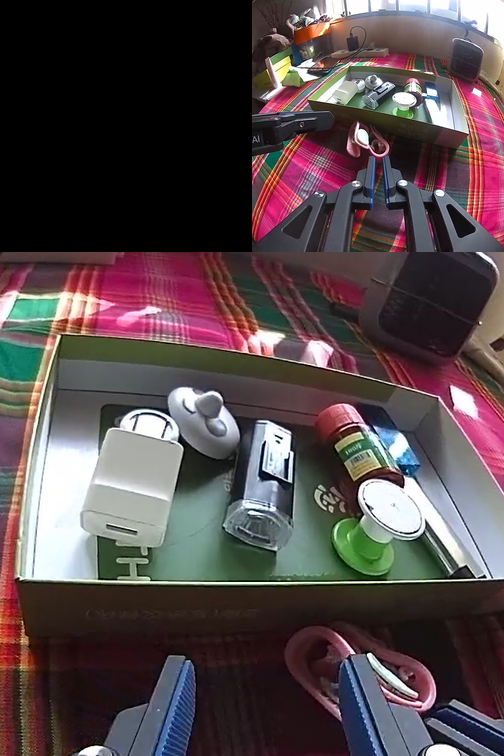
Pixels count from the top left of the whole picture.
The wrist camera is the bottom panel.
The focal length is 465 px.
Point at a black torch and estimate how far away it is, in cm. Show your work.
Location: (262, 489)
Endpoints: (234, 478), (293, 491)
Size in the image = √((293 - 234)² + (491 - 478)²) = 60 px
Actual size ≈ 2.6 cm
Distance from the camera = focal length · actual size / size in the image = 465 · 2.6 / 60 = 20.1 cm
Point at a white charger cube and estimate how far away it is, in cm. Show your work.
Location: (133, 482)
Endpoints: (91, 478), (173, 498)
Size in the image = √((173 - 91)² + (498 - 478)²) = 84 px
Actual size ≈ 3.2 cm
Distance from the camera = focal length · actual size / size in the image = 465 · 3.2 / 84 = 17.7 cm
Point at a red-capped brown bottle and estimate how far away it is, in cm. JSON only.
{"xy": [356, 448], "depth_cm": 22.7}
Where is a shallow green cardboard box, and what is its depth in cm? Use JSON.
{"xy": [265, 609], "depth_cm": 16.1}
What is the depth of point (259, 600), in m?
0.155
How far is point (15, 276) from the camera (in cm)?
29.8
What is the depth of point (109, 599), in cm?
13.5
